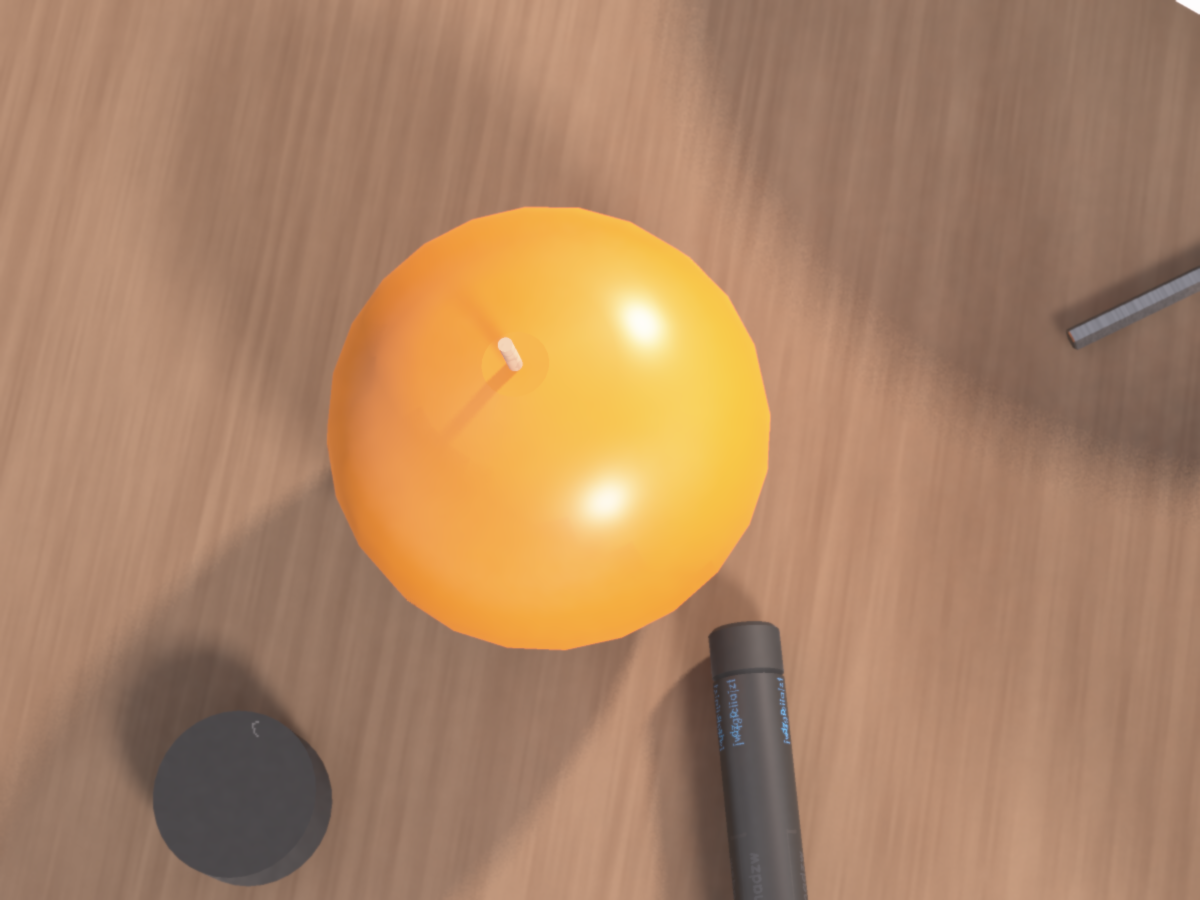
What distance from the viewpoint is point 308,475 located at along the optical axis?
503 mm

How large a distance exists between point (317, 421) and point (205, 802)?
3.21 inches

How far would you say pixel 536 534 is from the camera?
42.4 centimetres

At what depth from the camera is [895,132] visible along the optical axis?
19.98 inches

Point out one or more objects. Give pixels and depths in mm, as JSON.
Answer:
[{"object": "cap", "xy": [242, 798], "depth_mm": 472}]

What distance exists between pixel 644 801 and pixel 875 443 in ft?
0.27

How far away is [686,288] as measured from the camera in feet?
1.44

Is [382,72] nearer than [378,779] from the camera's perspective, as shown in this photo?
No

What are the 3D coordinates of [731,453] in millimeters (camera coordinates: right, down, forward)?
(23, 1, 436)

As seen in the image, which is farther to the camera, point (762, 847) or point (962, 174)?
point (962, 174)

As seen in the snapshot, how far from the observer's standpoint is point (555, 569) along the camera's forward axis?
0.43 m

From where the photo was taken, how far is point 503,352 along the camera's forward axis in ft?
1.36

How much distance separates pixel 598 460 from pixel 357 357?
50mm

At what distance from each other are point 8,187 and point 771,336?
0.17 meters

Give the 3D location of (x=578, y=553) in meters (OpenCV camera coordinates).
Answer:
(-0.004, 0.018, 0.426)

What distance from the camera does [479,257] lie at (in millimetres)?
437

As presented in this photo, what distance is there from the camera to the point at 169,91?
53.2cm

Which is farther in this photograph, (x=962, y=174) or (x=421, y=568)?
(x=962, y=174)
